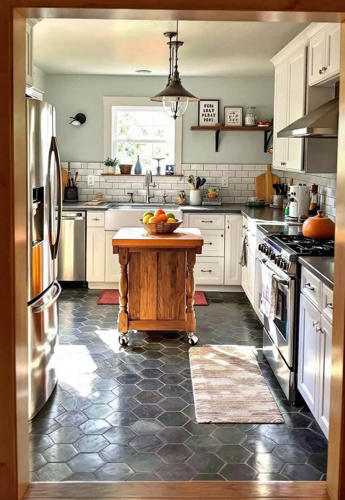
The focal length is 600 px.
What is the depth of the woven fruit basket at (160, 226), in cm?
498.0
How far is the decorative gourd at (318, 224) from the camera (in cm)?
446.5
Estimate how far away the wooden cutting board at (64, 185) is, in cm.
762.5
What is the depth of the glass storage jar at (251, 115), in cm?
738.7
